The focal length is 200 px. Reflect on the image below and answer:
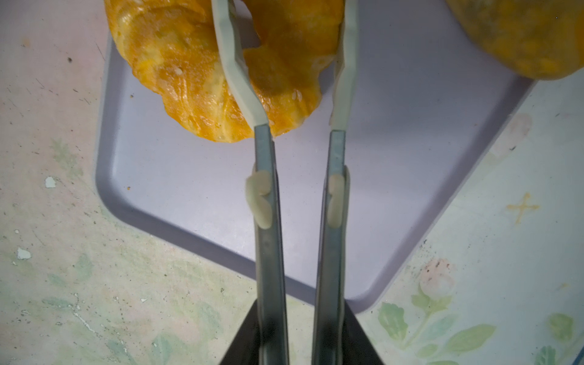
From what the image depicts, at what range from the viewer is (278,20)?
0.109 m

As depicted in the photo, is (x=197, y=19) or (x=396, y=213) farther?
(x=396, y=213)

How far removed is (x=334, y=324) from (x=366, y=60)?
0.154 metres

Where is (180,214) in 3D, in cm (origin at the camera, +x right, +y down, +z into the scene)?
(-10.7, 2.0, 18.9)

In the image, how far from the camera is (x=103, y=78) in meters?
0.149

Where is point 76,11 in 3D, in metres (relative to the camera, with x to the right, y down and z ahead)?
(-0.157, -0.120, 0.147)

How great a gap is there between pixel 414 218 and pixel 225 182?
16.6 cm

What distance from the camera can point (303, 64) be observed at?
4.62 inches

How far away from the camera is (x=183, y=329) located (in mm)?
236

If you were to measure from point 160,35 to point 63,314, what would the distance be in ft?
1.040

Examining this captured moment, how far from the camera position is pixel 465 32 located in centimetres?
13.8

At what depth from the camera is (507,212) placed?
0.177 meters

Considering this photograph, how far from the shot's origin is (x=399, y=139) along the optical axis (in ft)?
0.526

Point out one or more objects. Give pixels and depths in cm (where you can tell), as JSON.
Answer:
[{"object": "lilac tray", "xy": [189, 176], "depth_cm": 17.7}, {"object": "golden ring pastry", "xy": [189, 72]}]

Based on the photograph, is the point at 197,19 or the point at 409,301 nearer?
the point at 197,19

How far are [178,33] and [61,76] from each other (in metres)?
0.134

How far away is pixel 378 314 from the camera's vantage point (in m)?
0.216
